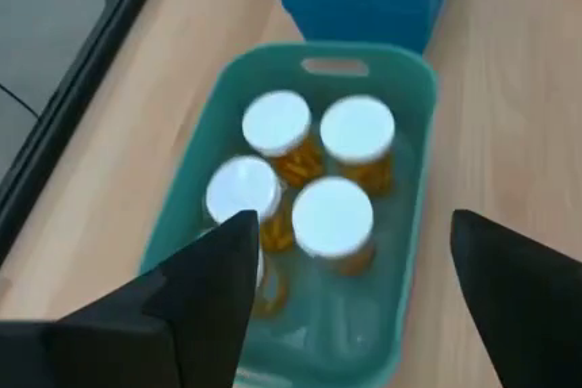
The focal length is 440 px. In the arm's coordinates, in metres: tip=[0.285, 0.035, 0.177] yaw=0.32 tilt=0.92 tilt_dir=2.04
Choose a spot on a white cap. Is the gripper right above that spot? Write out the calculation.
White cap: at (333, 212)
Spot straight below the gripper: (390, 328)
Gap right in the picture: about -0.025 m
Gap up in the picture: about 0.058 m
Picture right, in the arm's axes = (cos(yaw), sin(yaw)) = (cos(0.32), sin(0.32)) = (0.949, 0.315)
Picture up, in the arm's axes = (-sin(yaw), cos(yaw)) = (-0.315, 0.949)
Move = gap right * picture right + gap up * picture up = -0.025 * (0.949, 0.315) + 0.058 * (-0.315, 0.949) = (-0.042, 0.047) m
Target = tip + move = (0.285, 0.035) + (-0.042, 0.047) = (0.243, 0.082) m
Distance to move = sqrt((-0.042)^2 + 0.047^2) = 0.063 m
Lined up (within 0.02 m)? 0.063 >= 0.02, so no
